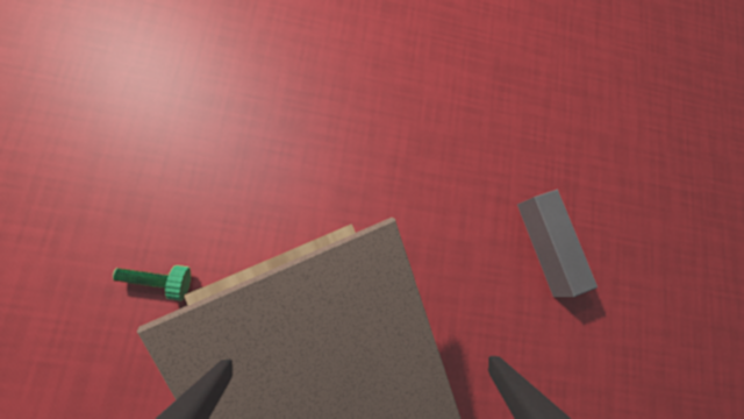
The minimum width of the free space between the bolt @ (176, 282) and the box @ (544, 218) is 216 mm.
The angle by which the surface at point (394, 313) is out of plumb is 66 degrees.
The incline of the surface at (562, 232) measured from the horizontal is 0 degrees.
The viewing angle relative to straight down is 15 degrees.
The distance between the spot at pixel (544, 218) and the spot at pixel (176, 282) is 224 mm.
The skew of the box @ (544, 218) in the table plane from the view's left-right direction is 71 degrees.
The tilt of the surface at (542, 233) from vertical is 1 degree.
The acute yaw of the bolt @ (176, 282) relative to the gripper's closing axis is 8 degrees.
